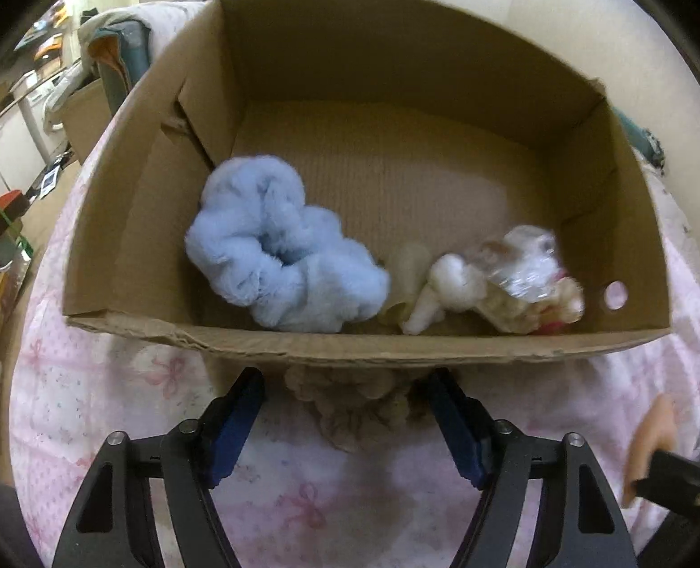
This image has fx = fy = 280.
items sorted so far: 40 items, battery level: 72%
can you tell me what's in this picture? an open cardboard box with a fluffy blue scrunchie and a few small items inside sits on pale pink fabric, with a beige scrunched-up thing in front of it near the black gripper fingers.
How far is it from the blue fluffy scrunchie at 277,256 over to the spot at 137,216? 6.5 centimeters
Point 237,109 or the blue fluffy scrunchie at 277,256: which one is farther away from the camera? point 237,109
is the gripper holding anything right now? it doesn't look like it
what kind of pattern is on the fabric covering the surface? pink bows and small prints
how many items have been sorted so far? 40 items have been sorted so far.
Estimate the distance between the camera and the spot at 137,216. 7.7 centimeters
